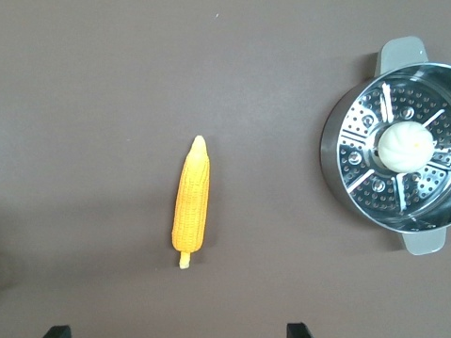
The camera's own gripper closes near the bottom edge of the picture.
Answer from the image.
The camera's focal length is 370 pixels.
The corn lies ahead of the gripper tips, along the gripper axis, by 0.390m.
